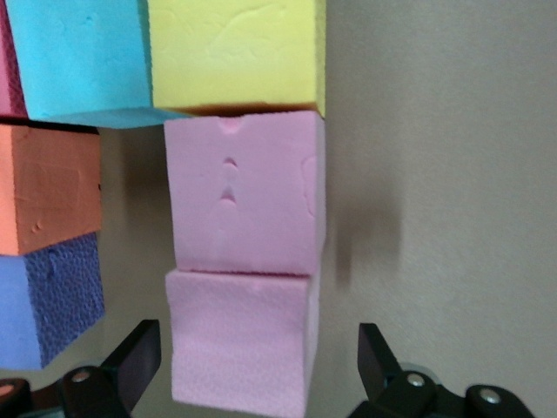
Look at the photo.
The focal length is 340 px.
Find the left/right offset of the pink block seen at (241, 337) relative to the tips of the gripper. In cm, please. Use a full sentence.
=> The horizontal offset in the image from the tool tip to the pink block seen at (241, 337) is 0.5 centimeters left.
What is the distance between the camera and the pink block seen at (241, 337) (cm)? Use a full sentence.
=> The camera sees the pink block seen at (241, 337) at a depth of 13.3 centimeters.
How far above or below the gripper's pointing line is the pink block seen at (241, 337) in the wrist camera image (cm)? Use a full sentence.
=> In the tool frame, the up-or-down offset from the tool line to the pink block seen at (241, 337) is 1.5 centimeters up.
